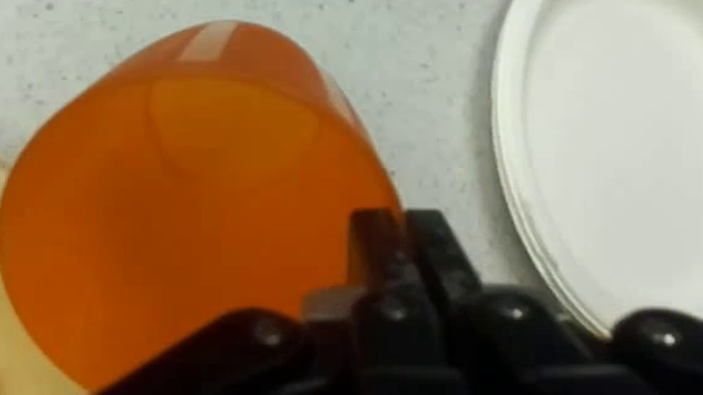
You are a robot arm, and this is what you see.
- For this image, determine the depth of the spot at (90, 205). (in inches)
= 6.8
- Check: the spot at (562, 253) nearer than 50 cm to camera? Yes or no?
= Yes
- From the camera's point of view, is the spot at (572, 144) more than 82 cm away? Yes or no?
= No
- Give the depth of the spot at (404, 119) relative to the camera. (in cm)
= 33.8
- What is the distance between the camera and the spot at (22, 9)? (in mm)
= 259
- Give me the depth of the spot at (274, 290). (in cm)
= 18.8
